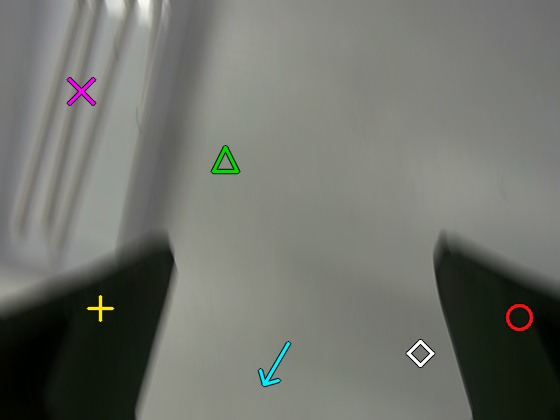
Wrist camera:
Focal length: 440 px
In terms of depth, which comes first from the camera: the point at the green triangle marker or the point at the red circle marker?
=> point at the red circle marker
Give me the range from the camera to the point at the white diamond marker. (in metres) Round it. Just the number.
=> 0.28
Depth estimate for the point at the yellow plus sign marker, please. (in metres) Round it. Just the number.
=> 0.10
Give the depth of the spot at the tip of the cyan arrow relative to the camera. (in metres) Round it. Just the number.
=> 0.30
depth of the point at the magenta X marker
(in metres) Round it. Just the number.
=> 0.29
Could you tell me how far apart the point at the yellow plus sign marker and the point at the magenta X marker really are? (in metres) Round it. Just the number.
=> 0.23
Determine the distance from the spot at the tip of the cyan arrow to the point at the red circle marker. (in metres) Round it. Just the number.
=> 0.24
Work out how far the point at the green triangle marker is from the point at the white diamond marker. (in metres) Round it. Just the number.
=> 0.18
